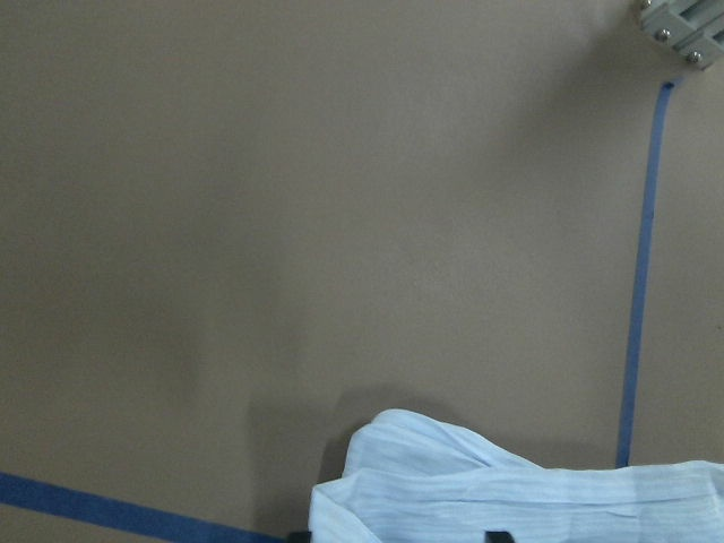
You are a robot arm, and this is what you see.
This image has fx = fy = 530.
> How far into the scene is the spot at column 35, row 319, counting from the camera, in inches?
8.0 in
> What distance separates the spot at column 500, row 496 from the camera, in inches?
9.7 in
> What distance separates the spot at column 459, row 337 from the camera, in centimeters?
27.3 cm
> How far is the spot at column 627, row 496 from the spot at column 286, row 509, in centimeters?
17.7 cm
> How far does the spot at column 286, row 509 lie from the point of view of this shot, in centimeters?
22.4 cm
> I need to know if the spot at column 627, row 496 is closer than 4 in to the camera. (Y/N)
N
